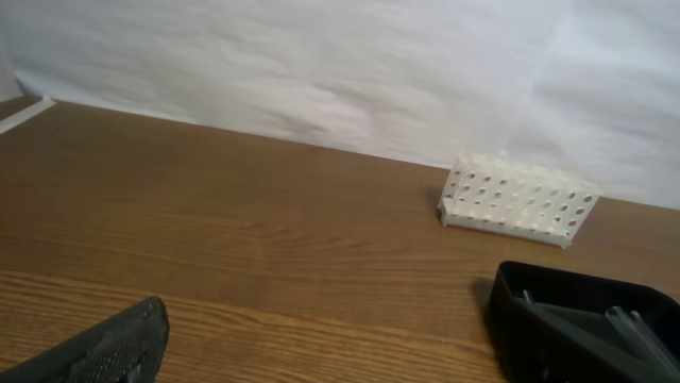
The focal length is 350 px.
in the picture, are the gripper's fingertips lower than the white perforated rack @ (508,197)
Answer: yes
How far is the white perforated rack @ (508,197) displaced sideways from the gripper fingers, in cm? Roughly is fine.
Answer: right: 21
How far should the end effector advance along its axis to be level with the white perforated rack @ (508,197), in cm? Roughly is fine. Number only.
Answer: 35
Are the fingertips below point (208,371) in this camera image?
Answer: no
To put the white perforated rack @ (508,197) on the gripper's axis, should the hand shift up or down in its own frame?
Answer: down
